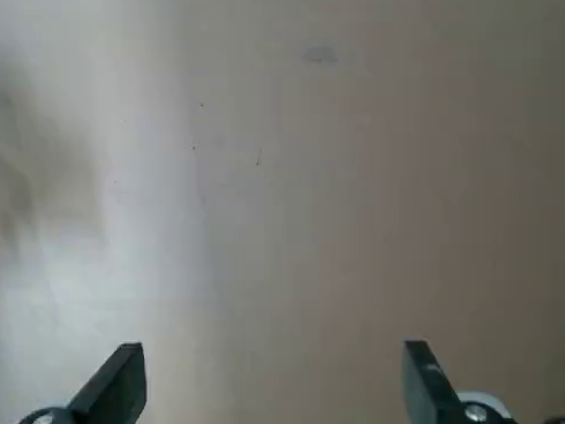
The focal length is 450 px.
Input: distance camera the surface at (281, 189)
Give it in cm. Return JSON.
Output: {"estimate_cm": 58.1}
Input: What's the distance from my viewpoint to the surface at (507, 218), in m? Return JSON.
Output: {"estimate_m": 0.562}
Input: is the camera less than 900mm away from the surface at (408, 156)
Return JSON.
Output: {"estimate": true}
